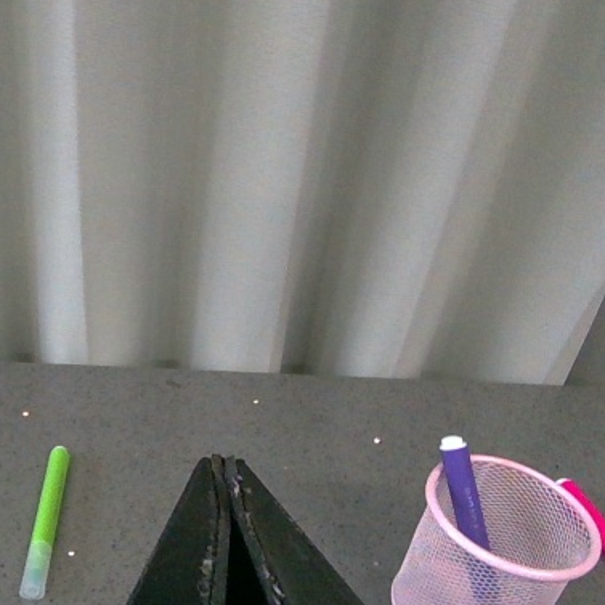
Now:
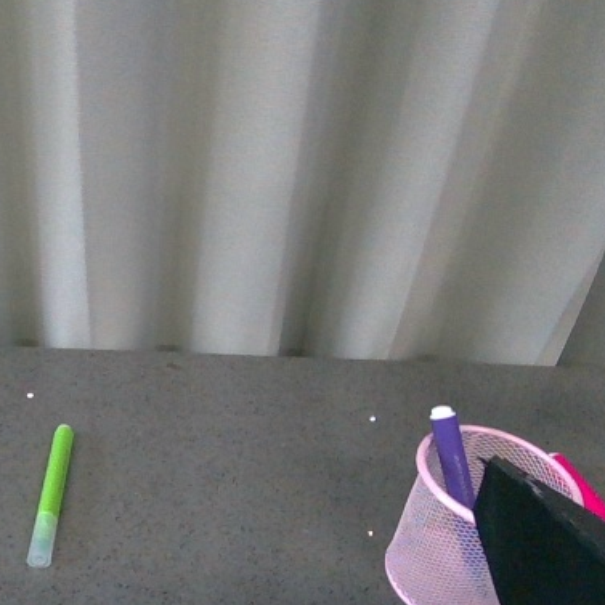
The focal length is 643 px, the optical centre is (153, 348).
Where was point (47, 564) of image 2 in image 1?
[40, 596]
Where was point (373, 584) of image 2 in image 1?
out of view
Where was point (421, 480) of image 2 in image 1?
[429, 513]
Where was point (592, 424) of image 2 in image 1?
[603, 447]
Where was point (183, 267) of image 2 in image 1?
[184, 281]
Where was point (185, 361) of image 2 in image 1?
[184, 379]
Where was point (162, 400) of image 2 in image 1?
[161, 419]
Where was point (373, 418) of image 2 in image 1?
[377, 439]
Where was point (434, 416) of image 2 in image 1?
[444, 446]
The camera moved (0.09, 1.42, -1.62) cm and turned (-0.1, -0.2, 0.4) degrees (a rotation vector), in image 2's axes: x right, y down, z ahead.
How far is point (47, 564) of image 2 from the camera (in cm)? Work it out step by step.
In image 1: (40, 596)
Lens distortion: small
With the camera's turn undone = (40, 596) rotated by (0.1, 0.2, -0.4) degrees = (44, 595)
Disparity in y = 595 - 564 = 31 px
Pixels from centre = 595 - 348 = 247 px
Depth = (focal length * move down - pixels from centre * move ahead) / disparity = (643 * 1.42 - 247 * (-1.62)) / 31 = (913.06 - (-400.14)) / 31 = 1313.2 / 31 = 42.4 cm
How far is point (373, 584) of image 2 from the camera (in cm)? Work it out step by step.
In image 1: out of view, so can't triangulate
Depth by eye: about 42.2 cm
